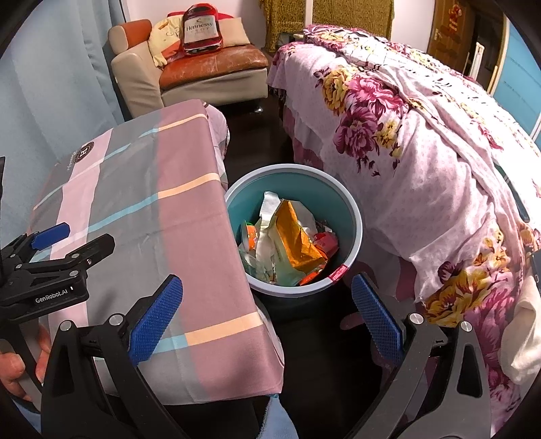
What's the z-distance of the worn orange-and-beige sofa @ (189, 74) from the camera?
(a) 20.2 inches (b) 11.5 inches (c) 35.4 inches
c
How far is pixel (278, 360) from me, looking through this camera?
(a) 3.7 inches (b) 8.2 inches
b
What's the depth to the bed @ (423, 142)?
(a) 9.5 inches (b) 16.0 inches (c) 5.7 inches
a
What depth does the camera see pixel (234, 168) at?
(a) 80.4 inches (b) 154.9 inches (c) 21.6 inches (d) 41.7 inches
d
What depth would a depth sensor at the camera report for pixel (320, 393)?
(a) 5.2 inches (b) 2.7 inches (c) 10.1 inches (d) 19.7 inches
d
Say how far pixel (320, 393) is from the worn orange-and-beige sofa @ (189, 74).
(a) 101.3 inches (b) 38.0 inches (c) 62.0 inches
c
